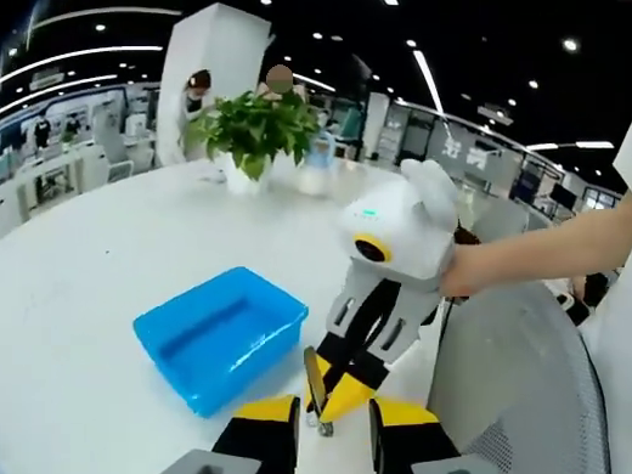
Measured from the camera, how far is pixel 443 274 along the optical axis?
0.180 meters

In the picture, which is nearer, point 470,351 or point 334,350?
point 334,350

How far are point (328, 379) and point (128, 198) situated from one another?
78.6 centimetres

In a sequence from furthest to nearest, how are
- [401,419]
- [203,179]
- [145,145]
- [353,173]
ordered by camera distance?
[145,145]
[203,179]
[353,173]
[401,419]

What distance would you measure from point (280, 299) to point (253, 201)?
1.536 ft

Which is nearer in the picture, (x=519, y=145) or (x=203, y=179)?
(x=203, y=179)

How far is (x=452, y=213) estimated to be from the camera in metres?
0.148

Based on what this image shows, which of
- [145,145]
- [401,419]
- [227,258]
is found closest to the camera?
[401,419]

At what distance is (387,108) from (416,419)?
5708 millimetres

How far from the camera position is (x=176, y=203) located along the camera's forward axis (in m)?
0.630

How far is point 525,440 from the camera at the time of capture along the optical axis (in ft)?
0.360

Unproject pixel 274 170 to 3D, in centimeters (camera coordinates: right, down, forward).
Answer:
(-18.3, -28.9, 107.8)

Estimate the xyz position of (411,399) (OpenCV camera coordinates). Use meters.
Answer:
(0.107, 0.182, 0.234)

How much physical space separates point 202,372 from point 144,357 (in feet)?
0.263

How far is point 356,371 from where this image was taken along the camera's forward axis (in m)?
0.164

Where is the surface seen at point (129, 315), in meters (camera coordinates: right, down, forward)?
(-0.263, 0.096, 0.275)

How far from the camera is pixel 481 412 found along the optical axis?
0.184m

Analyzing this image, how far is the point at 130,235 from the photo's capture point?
0.457 meters

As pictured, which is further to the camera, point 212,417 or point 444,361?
point 444,361

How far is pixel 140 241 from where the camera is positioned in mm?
442

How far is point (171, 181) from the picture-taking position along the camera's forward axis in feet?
2.641

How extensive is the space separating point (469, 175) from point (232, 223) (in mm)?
5500

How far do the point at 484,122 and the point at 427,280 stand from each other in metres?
5.819
